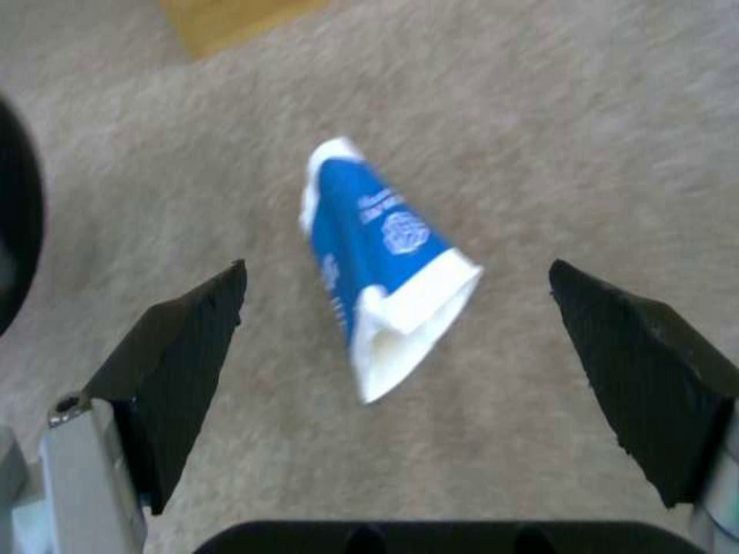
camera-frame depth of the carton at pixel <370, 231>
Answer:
Around 9.4 in
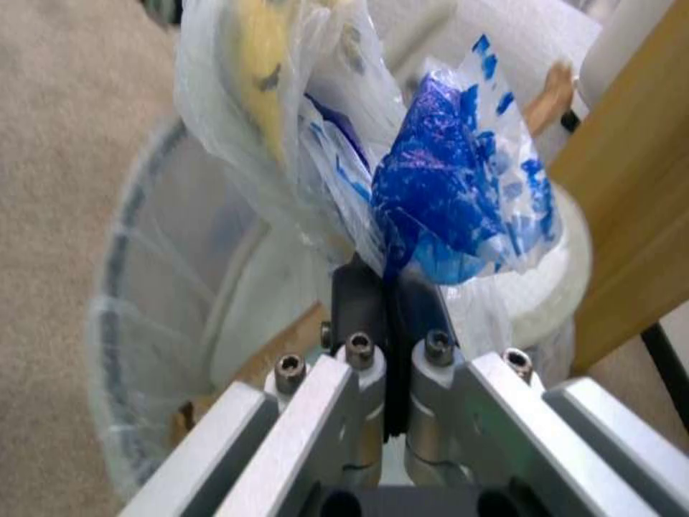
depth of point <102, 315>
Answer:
Around 6.7 in
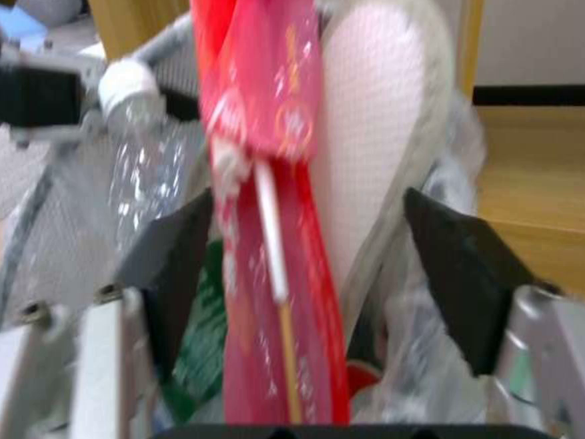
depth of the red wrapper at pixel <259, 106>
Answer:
Around 4.7 in
